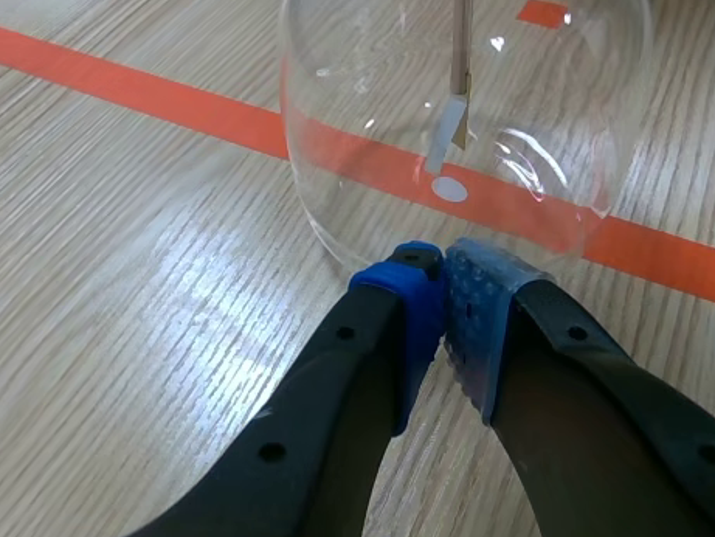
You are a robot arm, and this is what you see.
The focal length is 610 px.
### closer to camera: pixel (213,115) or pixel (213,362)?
pixel (213,362)

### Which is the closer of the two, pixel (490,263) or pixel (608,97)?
pixel (490,263)

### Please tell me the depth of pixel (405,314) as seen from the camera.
12.6 centimetres

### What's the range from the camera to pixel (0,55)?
26.3 centimetres

